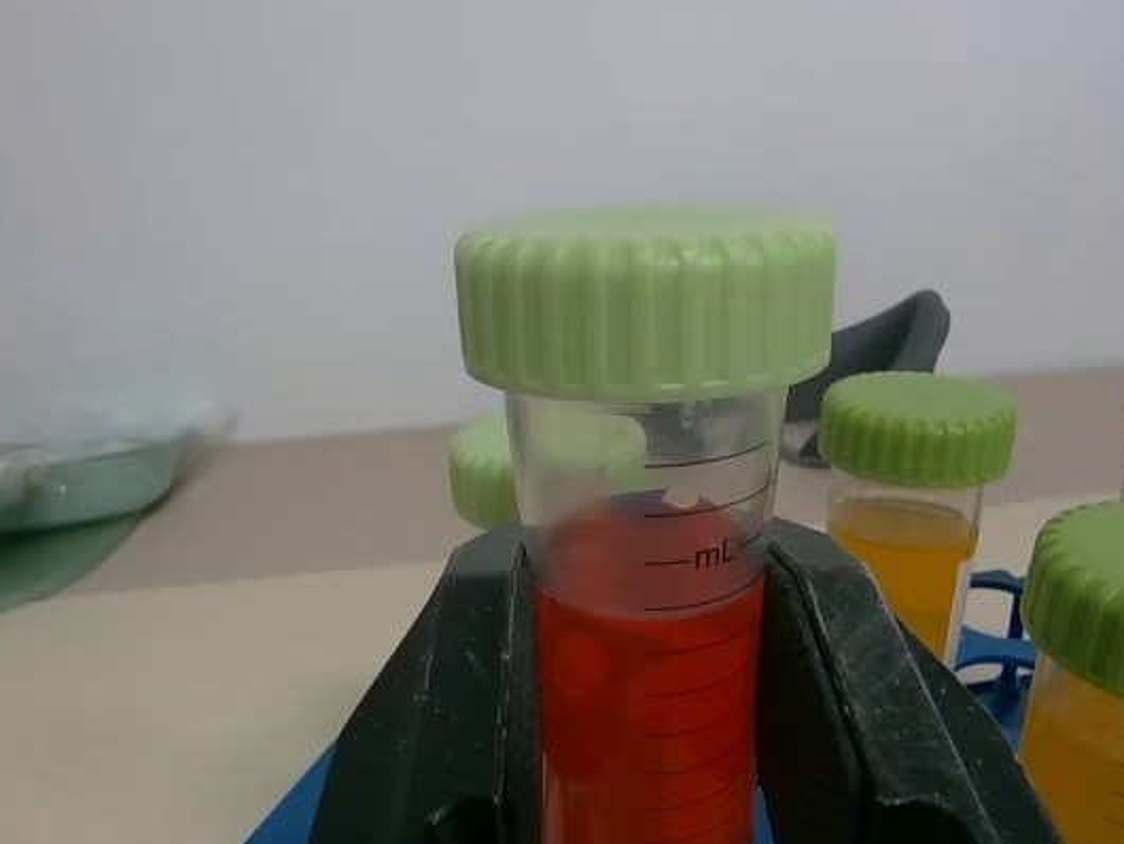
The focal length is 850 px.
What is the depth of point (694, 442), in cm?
7.2
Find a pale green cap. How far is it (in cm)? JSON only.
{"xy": [605, 304], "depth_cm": 6.3}
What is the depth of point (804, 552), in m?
0.080
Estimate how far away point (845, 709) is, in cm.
6.2
